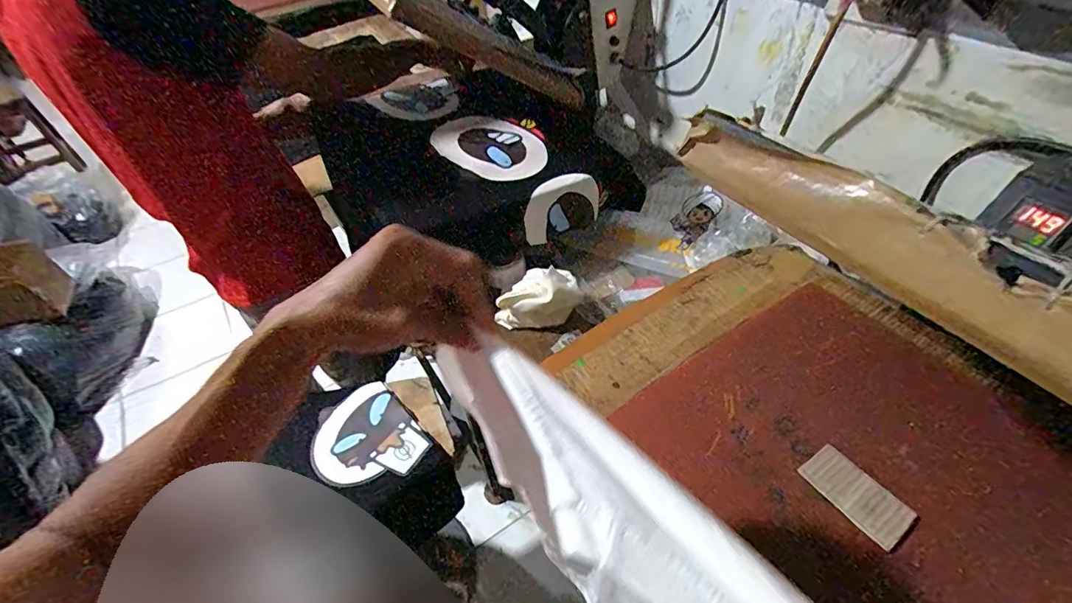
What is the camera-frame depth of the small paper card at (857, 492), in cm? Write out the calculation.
Edge pixels: (810, 458), (904, 537)
Physical size across the view ~ 11.0 cm
Size in pixels = sqrt((904 - 810)**2 + (537 - 458)**2) = 123 px
Focal length ~ 480 px
Depth = focal length * physical size / size in pixels = 480 * 11.0 / 123 = 42.9 cm
